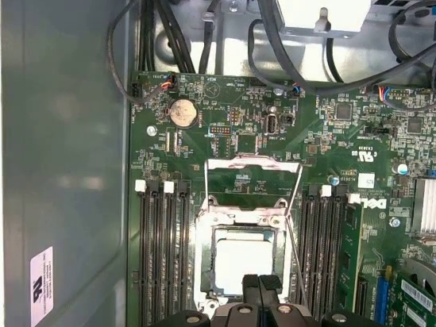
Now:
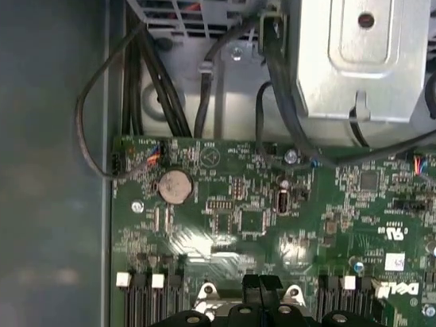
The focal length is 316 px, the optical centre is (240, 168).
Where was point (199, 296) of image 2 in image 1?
[202, 207]
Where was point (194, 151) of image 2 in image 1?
[199, 84]
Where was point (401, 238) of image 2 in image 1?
[371, 160]
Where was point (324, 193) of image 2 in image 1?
[306, 120]
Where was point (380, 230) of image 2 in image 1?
[353, 153]
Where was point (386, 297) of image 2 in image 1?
[357, 203]
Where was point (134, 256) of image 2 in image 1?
[148, 173]
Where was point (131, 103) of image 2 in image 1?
[146, 47]
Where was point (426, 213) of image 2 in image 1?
[392, 139]
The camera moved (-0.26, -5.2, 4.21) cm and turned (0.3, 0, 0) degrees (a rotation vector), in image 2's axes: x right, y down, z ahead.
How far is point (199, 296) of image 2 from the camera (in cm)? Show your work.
In image 1: (202, 207)
Lens distortion: small
Corrected for the turn = (202, 207) rotated by (-0.3, 0, 0) degrees = (202, 209)
Disparity in y = 209 - 296 = -87 px
Pixels from centre = 209 - 168 = 41 px
Depth = (focal length * move down - pixels from centre * move ahead) / disparity = (316 * (-5.2) - 41 * 4.21) / (-87) = (-1643.2 - 172.61) / (-87) = -1815.81 / (-87) = 20.9 cm
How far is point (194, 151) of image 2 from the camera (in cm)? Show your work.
In image 1: (199, 84)
Lens distortion: small
Corrected for the turn = (199, 84) rotated by (-0.3, 0, 0) degrees = (199, 86)
Disparity in y = 86 - 151 = -65 px
Pixels from centre = 86 - 168 = -82 px
Depth = (focal length * move down - pixels from centre * move ahead) / disparity = (316 * (-5.2) - (-82) * 4.21) / (-65) = (-1643.2 - (-345.22)) / (-65) = -1297.98 / (-65) = 20.0 cm
